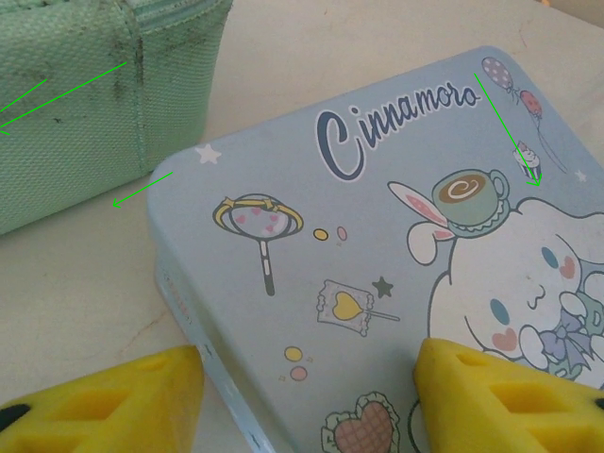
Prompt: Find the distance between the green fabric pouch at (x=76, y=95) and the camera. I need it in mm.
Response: 100

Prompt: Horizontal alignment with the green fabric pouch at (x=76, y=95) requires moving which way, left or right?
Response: left

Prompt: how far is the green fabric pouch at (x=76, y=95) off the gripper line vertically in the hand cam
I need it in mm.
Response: up: 61

